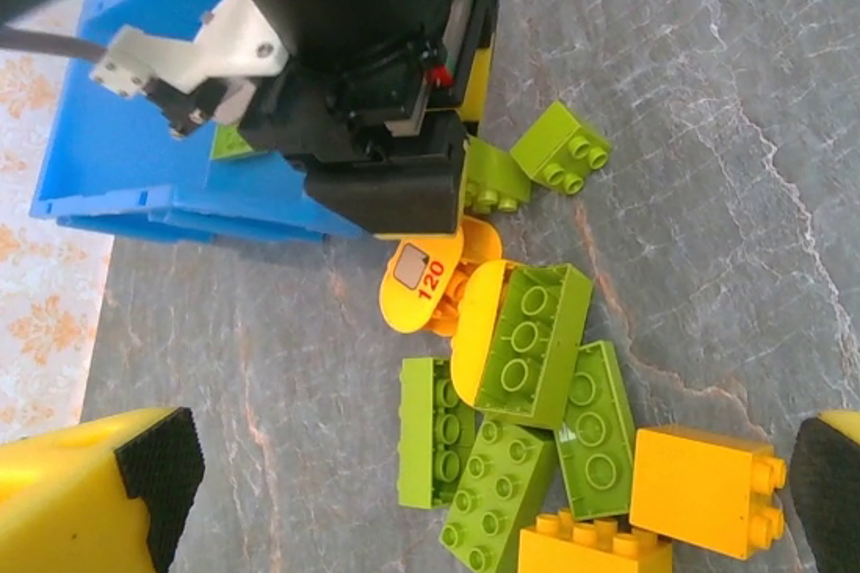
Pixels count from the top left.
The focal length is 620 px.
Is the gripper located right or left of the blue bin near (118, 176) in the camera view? right
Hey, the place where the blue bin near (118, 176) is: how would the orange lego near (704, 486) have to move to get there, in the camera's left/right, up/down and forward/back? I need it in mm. left by 340; up by 113; forward by 250
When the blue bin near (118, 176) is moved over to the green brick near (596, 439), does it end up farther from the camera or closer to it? closer
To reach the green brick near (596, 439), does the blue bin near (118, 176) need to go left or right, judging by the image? right
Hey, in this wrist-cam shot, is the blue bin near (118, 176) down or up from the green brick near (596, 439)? up
